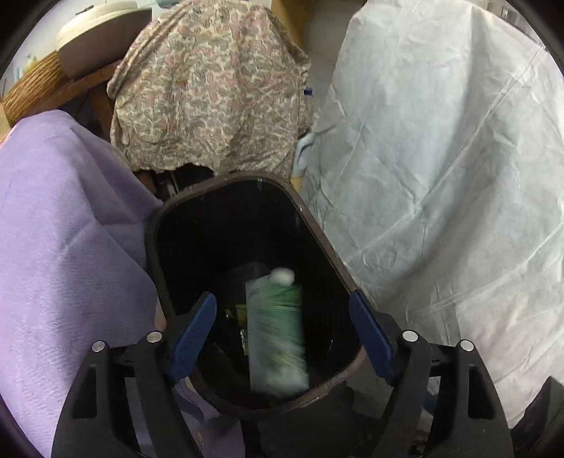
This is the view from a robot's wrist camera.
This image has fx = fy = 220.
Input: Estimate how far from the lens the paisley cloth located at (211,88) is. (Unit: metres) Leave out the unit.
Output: 0.423
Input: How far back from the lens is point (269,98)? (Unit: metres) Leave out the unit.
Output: 0.521
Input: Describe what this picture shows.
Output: A gripper with blue tips is held over an open dark bin with a blurry pale green object in it, surrounded by purple, patterned and whitish fabrics.
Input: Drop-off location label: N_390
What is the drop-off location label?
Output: N_390
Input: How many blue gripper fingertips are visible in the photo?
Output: Two
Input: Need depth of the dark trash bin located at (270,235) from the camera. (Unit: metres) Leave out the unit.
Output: 0.409
